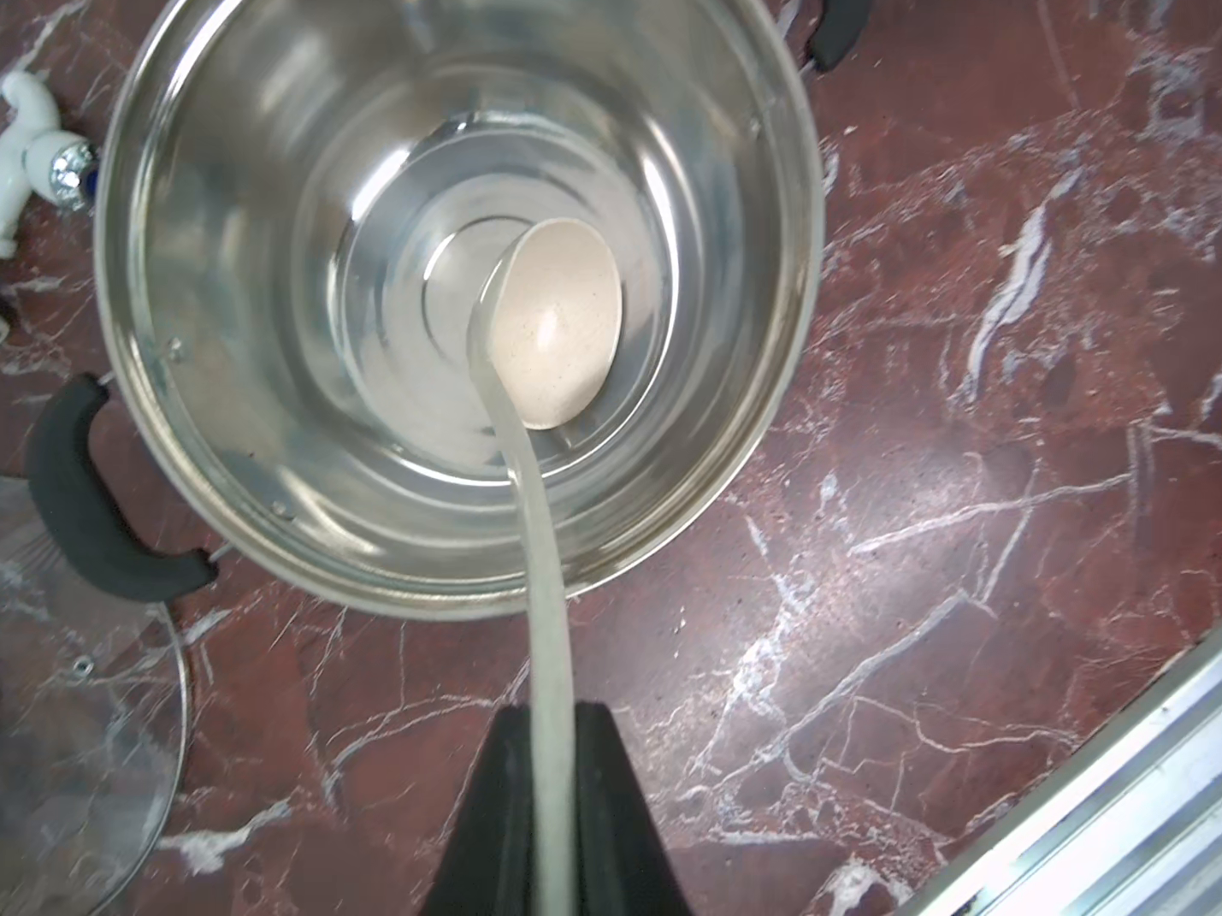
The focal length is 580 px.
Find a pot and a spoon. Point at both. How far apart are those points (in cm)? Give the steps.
Pot: at (427, 69), depth: about 27.3 cm
Spoon: at (542, 336), depth: about 25.9 cm
Offset across the image: about 13.2 cm
Depth offset = 27.3 - 25.9 = 1.4 cm
Distance = sqrt(offset across the image^2 + depth offset^2) = sqrt(13.2^2 + 1.4^2) = 13.3 cm
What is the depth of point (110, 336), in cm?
20.5
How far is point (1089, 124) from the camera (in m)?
0.303
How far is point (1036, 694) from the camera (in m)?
0.292
